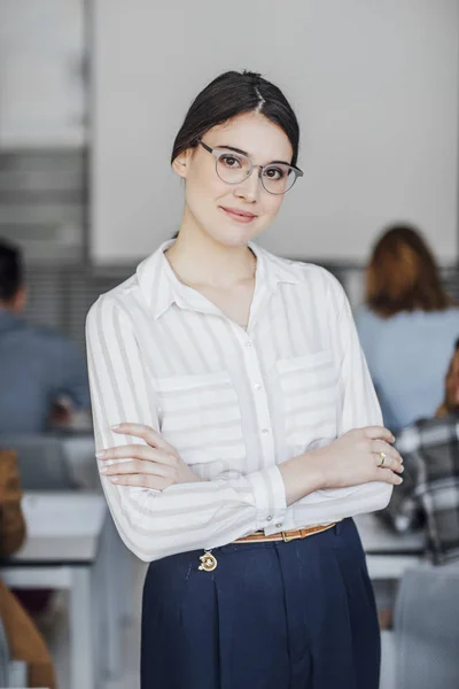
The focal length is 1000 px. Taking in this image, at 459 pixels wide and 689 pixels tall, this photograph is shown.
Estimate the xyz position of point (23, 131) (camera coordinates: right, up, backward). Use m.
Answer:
(-1.12, 1.16, -5.44)

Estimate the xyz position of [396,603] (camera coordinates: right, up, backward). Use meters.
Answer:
(0.37, -0.57, -2.21)

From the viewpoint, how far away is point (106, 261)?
5332 mm

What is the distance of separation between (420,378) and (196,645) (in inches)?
65.7

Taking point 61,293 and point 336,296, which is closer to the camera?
point 336,296

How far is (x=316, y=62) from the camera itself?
2.74 metres

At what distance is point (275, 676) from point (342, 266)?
394cm

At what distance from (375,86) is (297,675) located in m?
3.35

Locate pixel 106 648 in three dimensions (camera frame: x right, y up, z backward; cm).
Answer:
(-41, -100, -328)

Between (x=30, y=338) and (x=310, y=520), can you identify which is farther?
(x=30, y=338)

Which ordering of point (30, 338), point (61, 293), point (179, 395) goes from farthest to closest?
point (61, 293) → point (30, 338) → point (179, 395)

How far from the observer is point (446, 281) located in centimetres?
516

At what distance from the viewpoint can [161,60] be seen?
4.79 metres

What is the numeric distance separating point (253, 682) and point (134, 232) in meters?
3.87

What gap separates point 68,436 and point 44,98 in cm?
229

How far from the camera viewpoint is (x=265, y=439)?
1380 millimetres

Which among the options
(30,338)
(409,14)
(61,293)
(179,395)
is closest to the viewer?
(179,395)

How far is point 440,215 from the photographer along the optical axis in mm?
4930

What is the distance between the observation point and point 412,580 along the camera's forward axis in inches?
86.3

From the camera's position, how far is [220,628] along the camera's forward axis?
136 centimetres

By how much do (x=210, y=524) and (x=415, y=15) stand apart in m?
2.44

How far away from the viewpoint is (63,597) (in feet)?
13.3

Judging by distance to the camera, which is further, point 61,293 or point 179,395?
point 61,293
